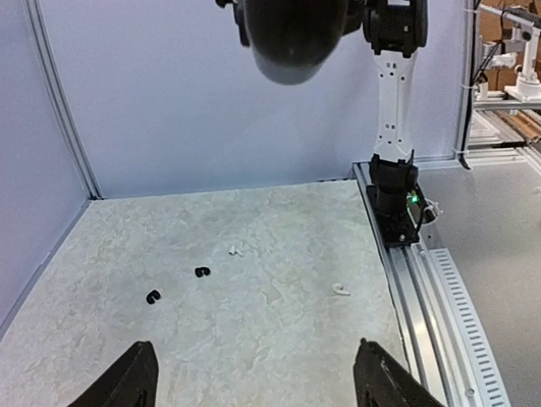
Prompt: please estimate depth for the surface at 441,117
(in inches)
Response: around 30.6 in

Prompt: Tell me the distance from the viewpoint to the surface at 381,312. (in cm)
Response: around 49.8 cm

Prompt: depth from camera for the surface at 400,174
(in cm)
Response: around 58.4 cm

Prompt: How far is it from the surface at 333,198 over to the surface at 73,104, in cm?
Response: around 70.4 cm

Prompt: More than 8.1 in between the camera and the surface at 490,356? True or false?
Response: true

